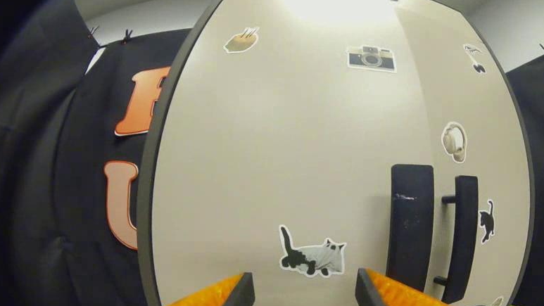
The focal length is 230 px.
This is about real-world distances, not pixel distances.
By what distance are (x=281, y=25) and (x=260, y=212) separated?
10.09 inches

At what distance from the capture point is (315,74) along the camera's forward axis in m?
0.220

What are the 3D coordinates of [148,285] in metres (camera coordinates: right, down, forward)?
(-0.136, 0.146, 0.168)

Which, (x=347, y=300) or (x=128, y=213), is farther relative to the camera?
(x=128, y=213)

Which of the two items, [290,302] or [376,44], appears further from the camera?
[376,44]

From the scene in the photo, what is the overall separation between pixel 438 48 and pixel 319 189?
30.1cm

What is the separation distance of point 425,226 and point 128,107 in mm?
886

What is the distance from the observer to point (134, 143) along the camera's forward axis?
2.134 feet

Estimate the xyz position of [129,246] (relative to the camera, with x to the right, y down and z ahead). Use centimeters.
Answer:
(-48.9, 32.6, 57.5)

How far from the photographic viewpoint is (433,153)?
184mm

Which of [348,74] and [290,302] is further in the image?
[348,74]

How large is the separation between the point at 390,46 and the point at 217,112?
0.230 metres

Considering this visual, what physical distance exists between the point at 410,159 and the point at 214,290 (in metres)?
0.203

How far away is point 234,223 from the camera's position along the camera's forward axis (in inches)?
7.08

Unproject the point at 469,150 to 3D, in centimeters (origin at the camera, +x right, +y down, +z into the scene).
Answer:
(21.9, -0.9, 18.2)

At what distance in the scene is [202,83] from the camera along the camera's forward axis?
0.740 ft

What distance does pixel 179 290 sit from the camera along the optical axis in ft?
0.539

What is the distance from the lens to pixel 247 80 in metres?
0.223

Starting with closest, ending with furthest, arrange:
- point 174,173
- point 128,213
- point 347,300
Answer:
point 347,300 < point 174,173 < point 128,213

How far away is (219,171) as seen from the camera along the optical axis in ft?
0.638

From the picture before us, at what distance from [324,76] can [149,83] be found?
75.1cm

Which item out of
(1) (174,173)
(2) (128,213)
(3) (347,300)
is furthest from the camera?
(2) (128,213)

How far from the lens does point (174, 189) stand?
0.193 metres
